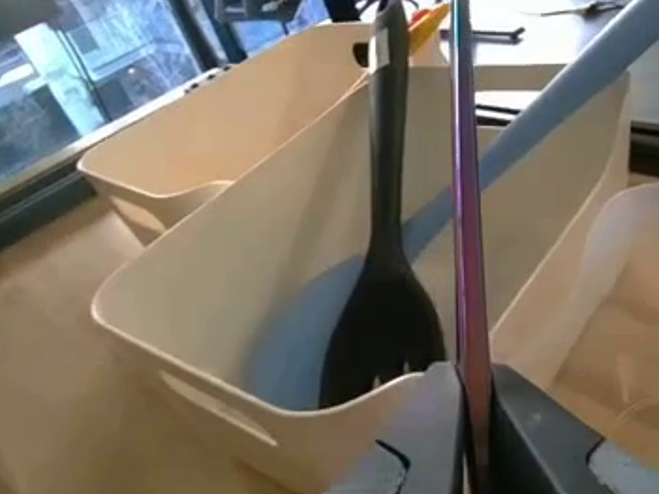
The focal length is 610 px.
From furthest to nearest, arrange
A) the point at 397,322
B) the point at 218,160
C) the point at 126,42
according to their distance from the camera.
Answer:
the point at 126,42
the point at 218,160
the point at 397,322

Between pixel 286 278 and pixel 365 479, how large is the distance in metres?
0.231

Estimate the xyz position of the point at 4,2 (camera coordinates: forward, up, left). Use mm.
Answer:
(937, 339, 448)

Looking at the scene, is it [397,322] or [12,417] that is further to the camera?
[12,417]

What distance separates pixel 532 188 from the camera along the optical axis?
0.889 ft

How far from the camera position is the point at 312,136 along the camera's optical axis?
0.306 meters

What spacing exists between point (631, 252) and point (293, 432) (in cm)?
18.3

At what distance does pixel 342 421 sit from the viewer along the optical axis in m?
0.157

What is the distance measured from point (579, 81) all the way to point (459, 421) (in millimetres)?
190

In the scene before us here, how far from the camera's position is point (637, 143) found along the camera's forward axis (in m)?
0.307

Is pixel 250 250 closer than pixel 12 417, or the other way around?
pixel 250 250

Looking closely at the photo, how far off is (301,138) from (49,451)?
0.195 m

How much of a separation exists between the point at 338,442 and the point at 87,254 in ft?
1.225

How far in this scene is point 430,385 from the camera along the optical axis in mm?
91

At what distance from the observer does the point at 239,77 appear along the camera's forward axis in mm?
434

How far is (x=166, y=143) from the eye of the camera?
40.7 cm

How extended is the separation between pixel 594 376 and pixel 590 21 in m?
2.921

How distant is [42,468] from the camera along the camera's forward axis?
30.2 centimetres

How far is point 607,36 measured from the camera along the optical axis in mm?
225

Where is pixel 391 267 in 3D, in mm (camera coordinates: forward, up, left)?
(242, -8, -25)

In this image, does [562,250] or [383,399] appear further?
[562,250]

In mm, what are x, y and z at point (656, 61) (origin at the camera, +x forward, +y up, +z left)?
(2241, 726, -1266)

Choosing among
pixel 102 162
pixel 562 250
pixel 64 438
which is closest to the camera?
pixel 562 250
